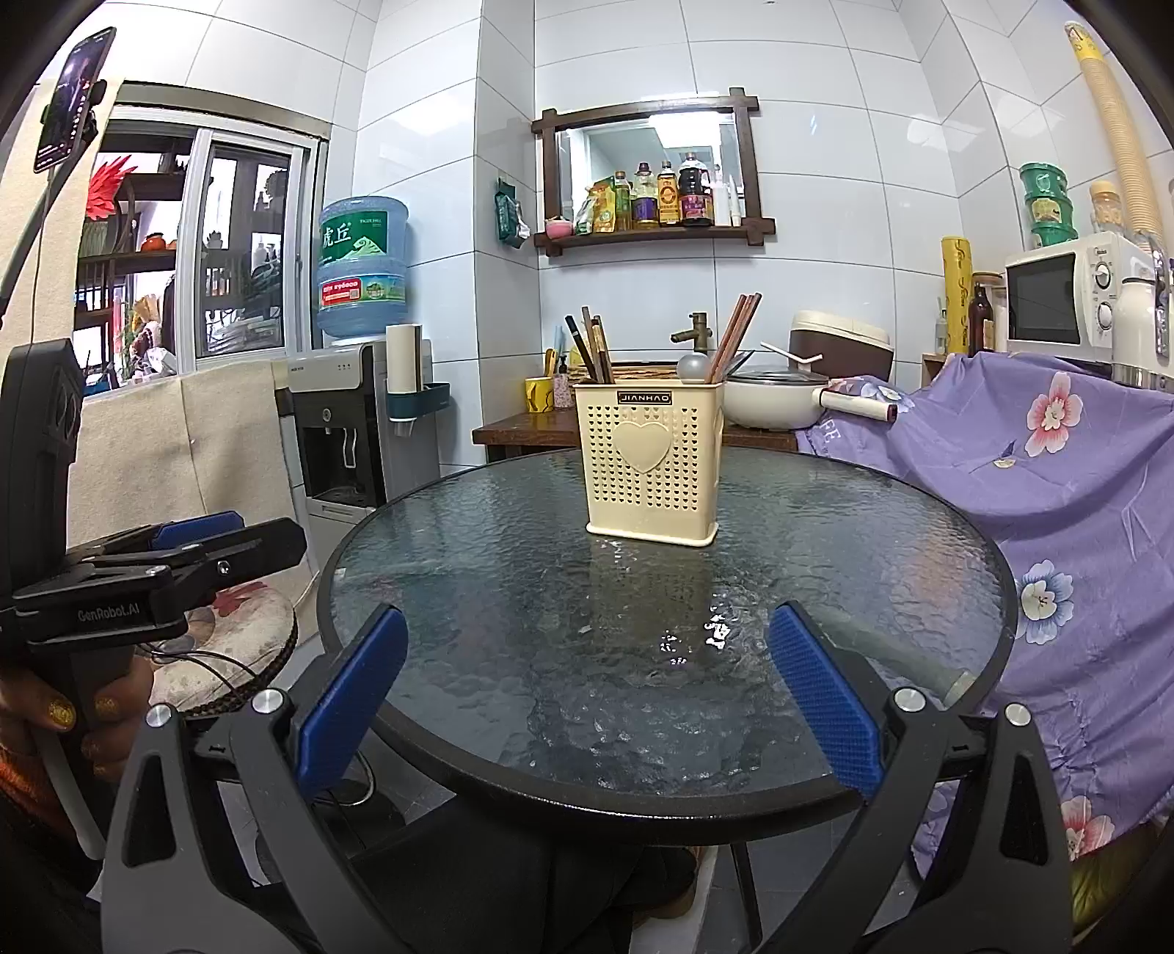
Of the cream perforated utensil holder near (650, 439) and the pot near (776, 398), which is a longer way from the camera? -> The pot.
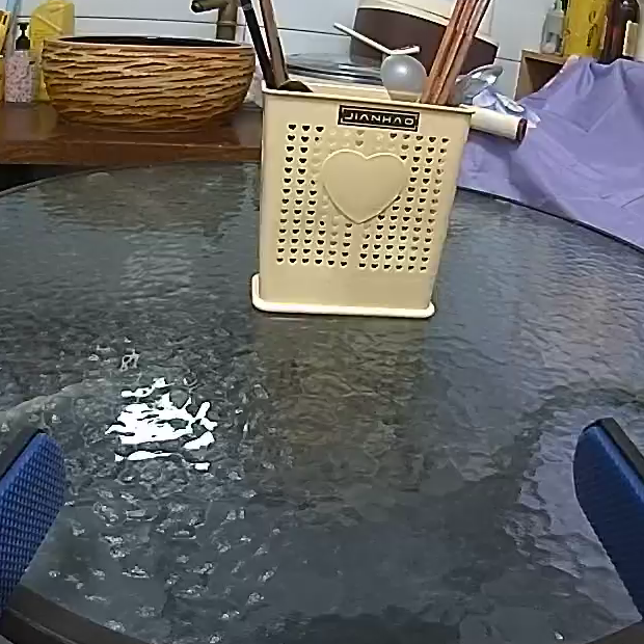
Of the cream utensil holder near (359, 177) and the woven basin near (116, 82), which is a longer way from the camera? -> The woven basin.
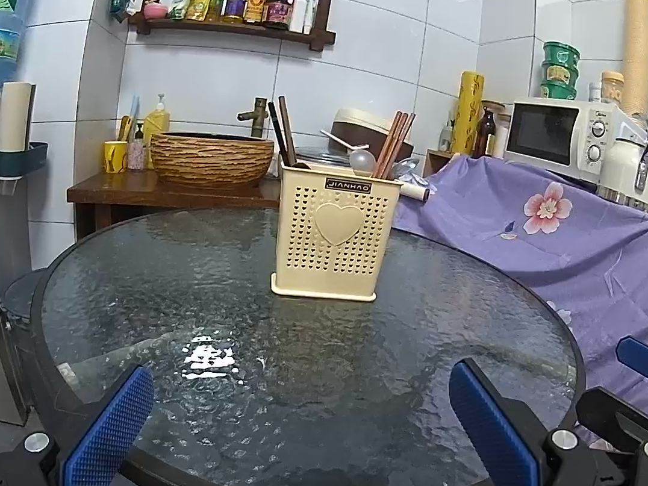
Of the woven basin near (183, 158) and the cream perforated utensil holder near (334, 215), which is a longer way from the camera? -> The woven basin.
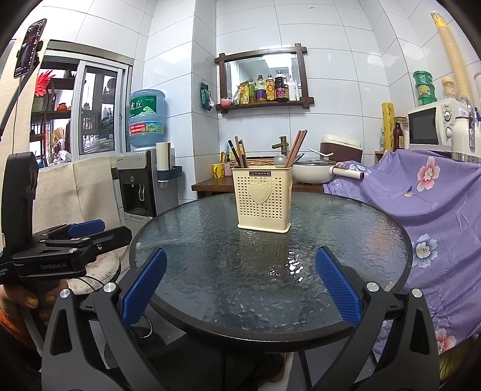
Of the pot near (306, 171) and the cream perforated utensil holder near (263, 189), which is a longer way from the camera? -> The pot.
